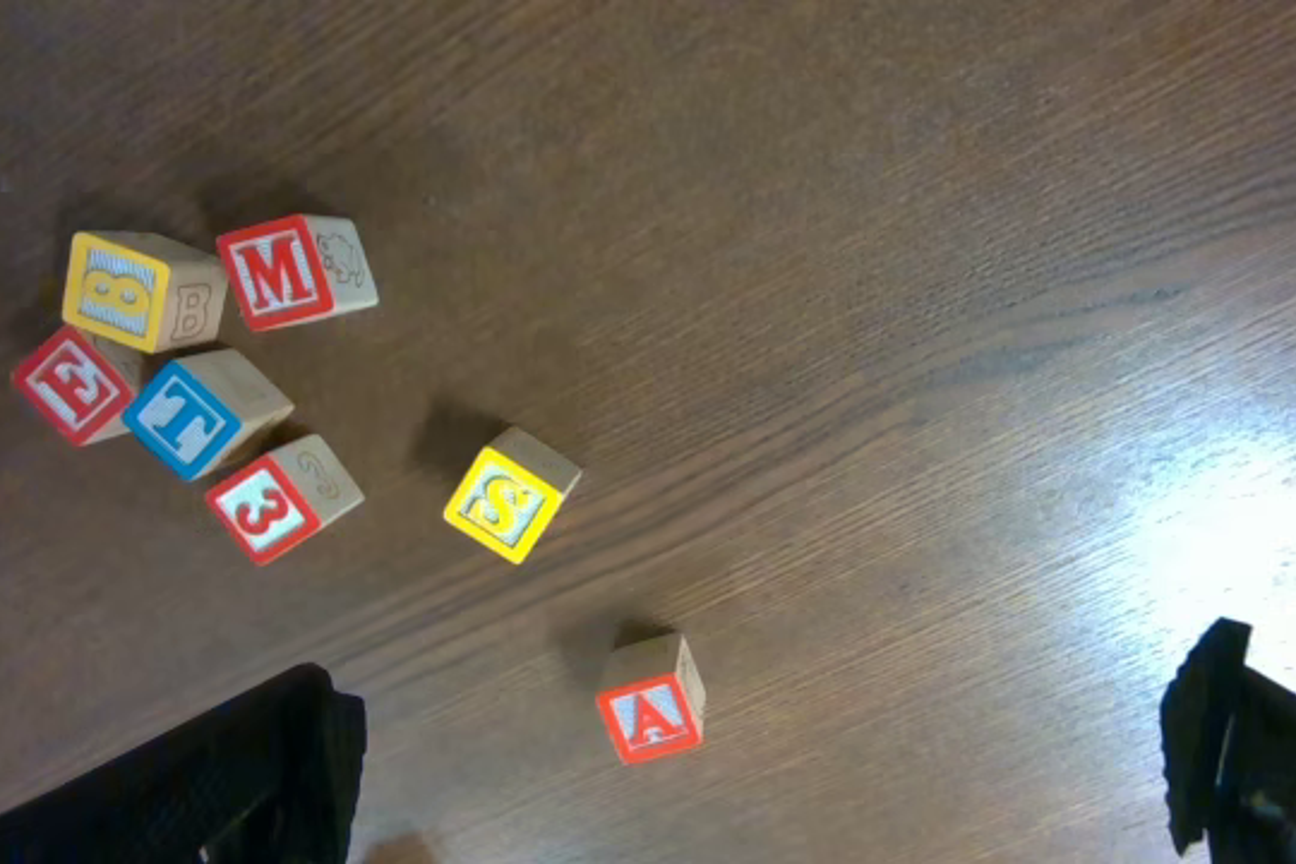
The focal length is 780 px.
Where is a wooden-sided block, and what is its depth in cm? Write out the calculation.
Position in the image: (210, 399)
Opposite edges: (160, 457), (252, 365)
Size in pixels = √((252 − 160)² + (457 − 365)²) = 130 px
Actual size ≈ 4.1 cm
Distance from the camera = focal length × actual size / size in pixels = 780 × 4.1 / 130 = 24.6 cm
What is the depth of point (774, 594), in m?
0.294
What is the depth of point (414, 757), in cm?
31.5
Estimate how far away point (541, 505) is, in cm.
25.6
